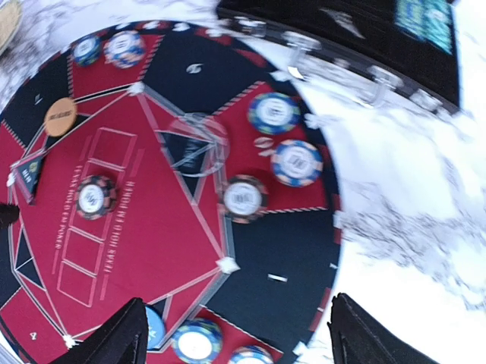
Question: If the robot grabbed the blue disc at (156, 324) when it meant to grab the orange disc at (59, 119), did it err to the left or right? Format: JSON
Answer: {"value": "right"}

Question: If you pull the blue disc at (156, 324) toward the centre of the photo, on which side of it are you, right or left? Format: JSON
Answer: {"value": "right"}

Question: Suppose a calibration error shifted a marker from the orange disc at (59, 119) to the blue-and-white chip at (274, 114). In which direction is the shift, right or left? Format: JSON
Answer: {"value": "right"}

